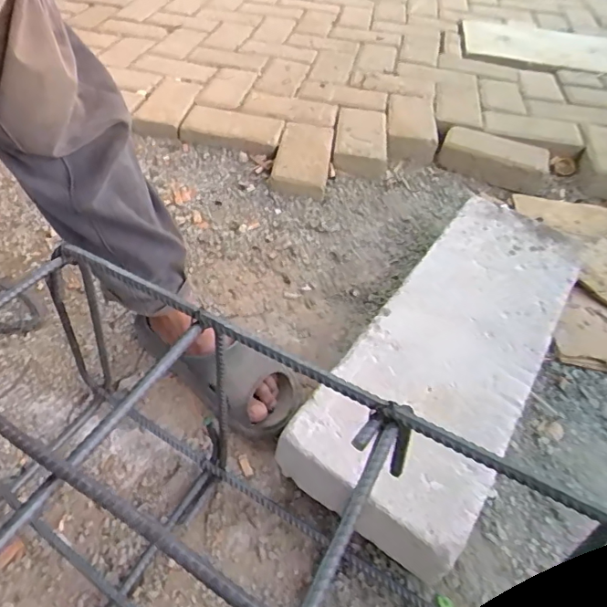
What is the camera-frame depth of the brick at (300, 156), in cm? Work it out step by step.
Edge pixels: (308, 124), (296, 195)
True span across the line of sight ≈ 14.6 cm
Span in the image = √((308 − 296)² + (195 − 124)²) = 72 px
Focal length ≈ 520 px
Distance = focal length × true span / span in the image = 520 × 14.6 / 72 = 105.4 cm
